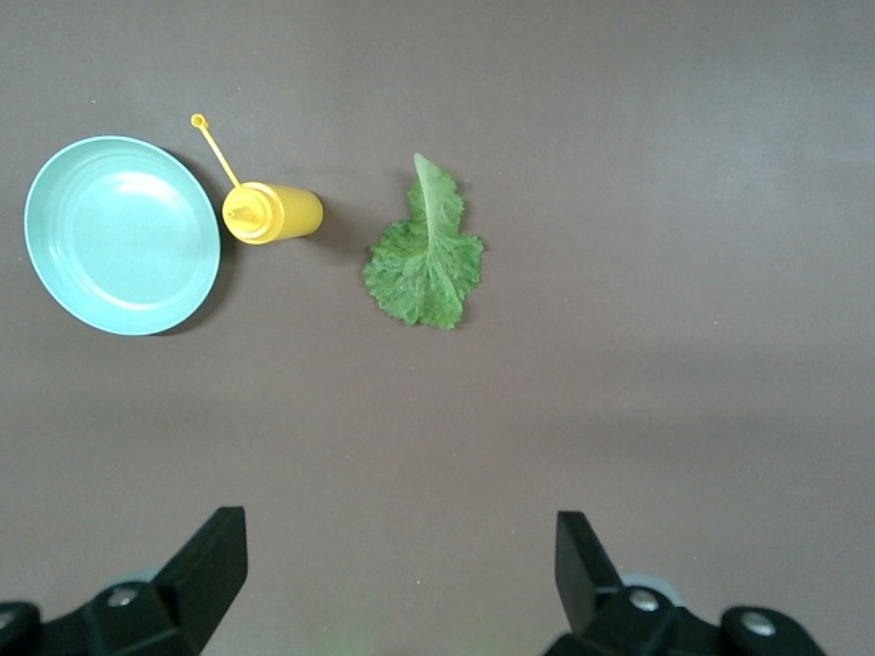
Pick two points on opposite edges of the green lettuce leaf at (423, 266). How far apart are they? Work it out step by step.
True size ≈ 14.1 cm
Edge pixels: (399, 319), (458, 194)
Size in pixels = sqrt((458 - 399)^2 + (319 - 194)^2) = 138 px
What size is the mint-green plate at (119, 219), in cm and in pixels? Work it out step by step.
True size ≈ 19.8 cm
Edge pixels: (122, 137), (122, 334)
Size in pixels = 334 - 137 = 197 px
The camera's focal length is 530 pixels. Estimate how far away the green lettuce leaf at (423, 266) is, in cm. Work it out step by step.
Distance from the camera = focal length * true size / size in pixels = 530 * 14.1 / 138 = 54.2 cm
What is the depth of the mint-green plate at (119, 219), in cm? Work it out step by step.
Distance from the camera = focal length * true size / size in pixels = 530 * 19.8 / 197 = 53.3 cm
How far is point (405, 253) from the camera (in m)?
0.536
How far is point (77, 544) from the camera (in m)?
0.631
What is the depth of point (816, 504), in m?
0.600
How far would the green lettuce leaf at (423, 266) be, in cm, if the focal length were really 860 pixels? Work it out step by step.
Distance from the camera = focal length * true size / size in pixels = 860 * 14.1 / 138 = 87.9 cm
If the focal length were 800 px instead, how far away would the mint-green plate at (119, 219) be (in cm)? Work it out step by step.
Distance from the camera = focal length * true size / size in pixels = 800 * 19.8 / 197 = 80.4 cm
